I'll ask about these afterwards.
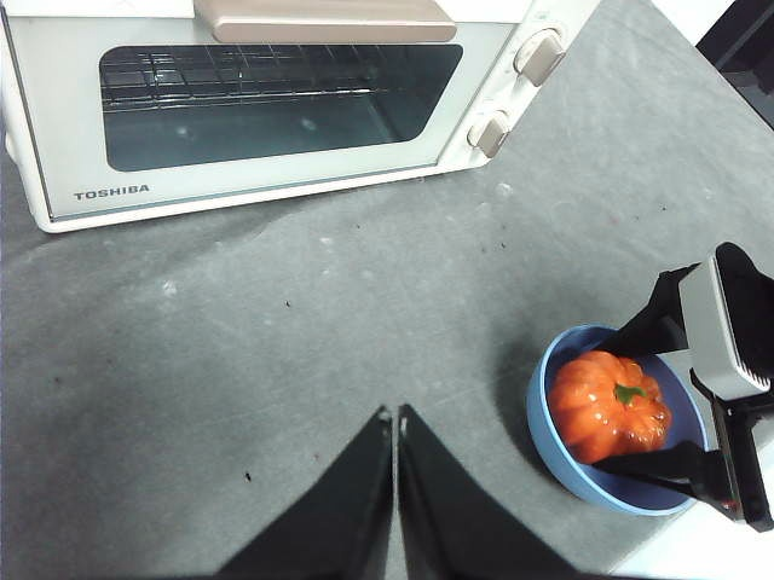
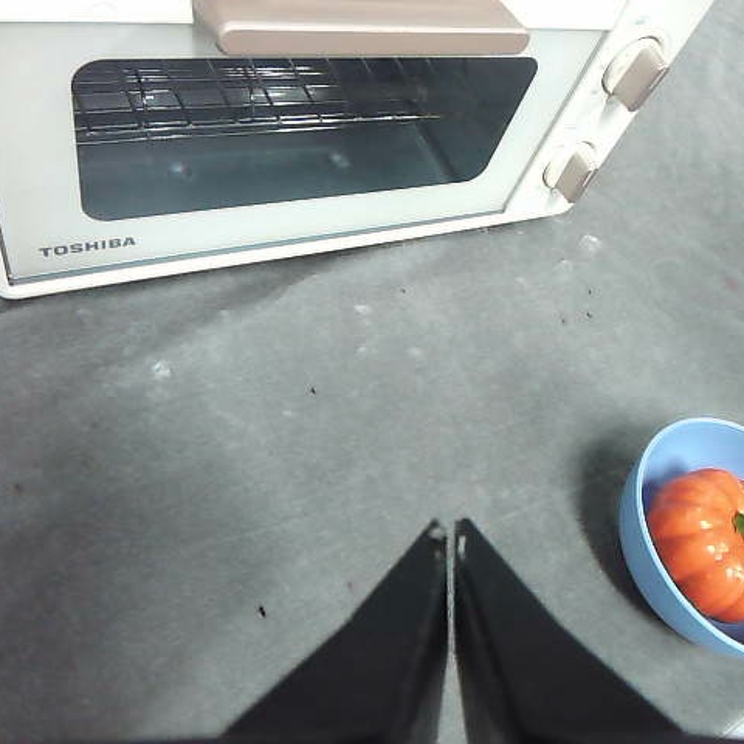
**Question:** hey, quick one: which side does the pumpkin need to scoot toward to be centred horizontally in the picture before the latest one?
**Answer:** Left

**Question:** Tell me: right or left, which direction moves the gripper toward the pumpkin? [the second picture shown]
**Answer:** Right

